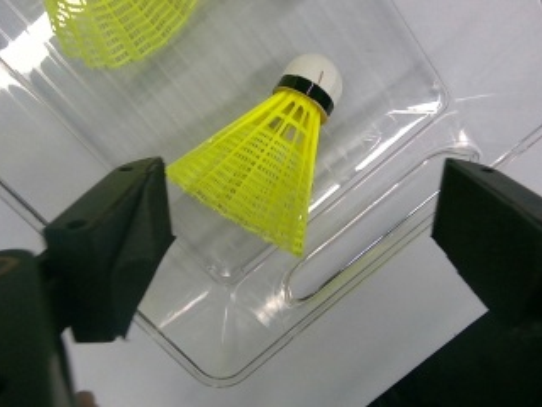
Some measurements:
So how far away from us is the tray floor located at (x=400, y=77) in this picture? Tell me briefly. Maybe 18.0 cm.
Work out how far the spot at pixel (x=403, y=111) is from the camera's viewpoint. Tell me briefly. It's 18.4 cm away.
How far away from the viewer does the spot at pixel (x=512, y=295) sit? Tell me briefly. Roughly 7.7 cm.
